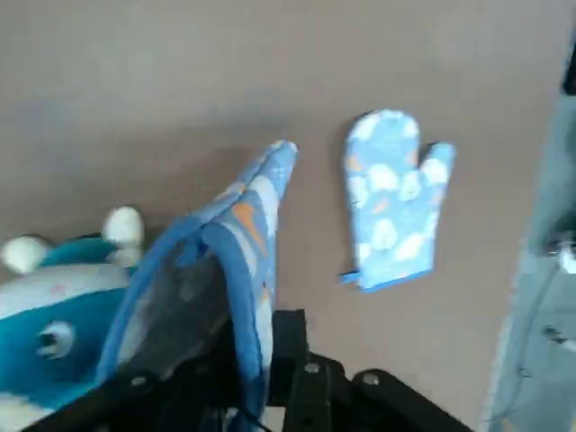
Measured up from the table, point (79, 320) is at 0.169m.
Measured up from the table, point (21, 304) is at 0.161m.
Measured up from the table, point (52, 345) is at 0.181m.
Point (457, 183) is 0.000m above the table.
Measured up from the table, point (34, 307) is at 0.164m.
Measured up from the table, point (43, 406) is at 0.194m.
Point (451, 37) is 0.000m above the table.
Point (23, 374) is 0.190m above the table.
